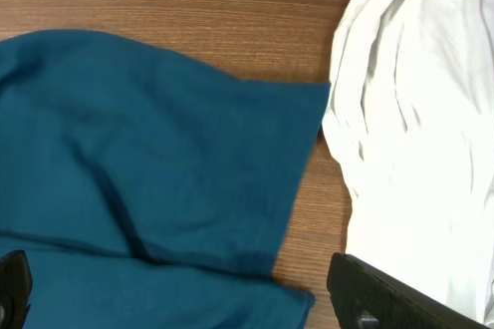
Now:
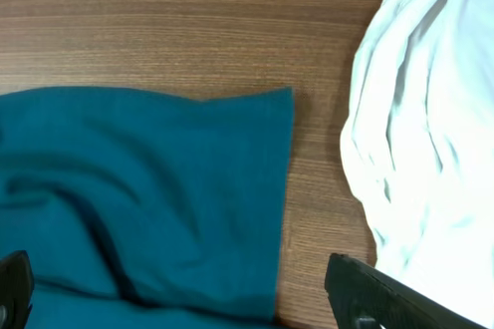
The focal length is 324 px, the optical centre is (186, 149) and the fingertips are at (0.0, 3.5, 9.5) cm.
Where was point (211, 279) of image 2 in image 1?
[218, 239]
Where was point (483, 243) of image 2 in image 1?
[434, 200]
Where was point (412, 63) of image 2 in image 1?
[383, 40]
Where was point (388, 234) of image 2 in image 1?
[362, 190]
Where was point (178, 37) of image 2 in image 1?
[175, 17]
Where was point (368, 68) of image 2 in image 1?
[345, 45]
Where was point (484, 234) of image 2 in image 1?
[436, 192]
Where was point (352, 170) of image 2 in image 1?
[331, 136]
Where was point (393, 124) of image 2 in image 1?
[367, 93]
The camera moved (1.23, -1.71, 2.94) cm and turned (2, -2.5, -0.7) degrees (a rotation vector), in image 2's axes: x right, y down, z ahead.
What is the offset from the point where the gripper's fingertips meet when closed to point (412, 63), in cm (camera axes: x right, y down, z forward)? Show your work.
In image 1: (383, 40)
Lens distortion: small
With the camera's turn undone = (383, 40) rotated by (-2, 2.5, 0.7) degrees = (402, 52)
Shift in y = 52 - 63 = -11 px
Pixels from centre = 52 - 149 = -97 px
Depth = (focal length × move down - pixels from centre × move ahead) / shift = (324 × (-1.71) - (-97) × 2.94) / (-11) = (-554.04 - (-285.18)) / (-11) = -268.86 / (-11) = 24.4 cm
Right of the camera ≈ 17.3 cm
Down from the camera ≈ -6.6 cm
Offset = (right, down, depth) - fingertips = (17.3, -6.6, 24.4) - (0.0, 3.5, 9.5) = (17.3, -10.1, 14.9) cm
Between the fingers? no
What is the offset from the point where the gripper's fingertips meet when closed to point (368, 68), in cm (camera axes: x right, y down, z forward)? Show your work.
In image 1: (345, 45)
Lens distortion: small
With the camera's turn undone = (345, 45) rotated by (-2, 2.5, 0.7) degrees = (362, 57)
Shift in y = 57 - 68 = -11 px
Pixels from centre = 57 - 149 = -92 px
Depth = (focal length × move down - pixels from centre × move ahead) / shift = (324 × (-1.71) - (-92) × 2.94) / (-11) = (-554.04 - (-270.48)) / (-11) = -283.56 / (-11) = 25.8 cm
Right of the camera = (x - centre x) × depth / focal length = (368 - 186) × 25.8 / 324 = 14.5 cm
Down from the camera = (y - centre y) × depth / focal length = (68 - 149) × 25.8 / 324 = -6.5 cm
Offset = (right, down, depth) - fingertips = (14.5, -6.5, 25.8) - (0.0, 3.5, 9.5) = (14.5, -10.0, 16.3) cm
Between the fingers? no
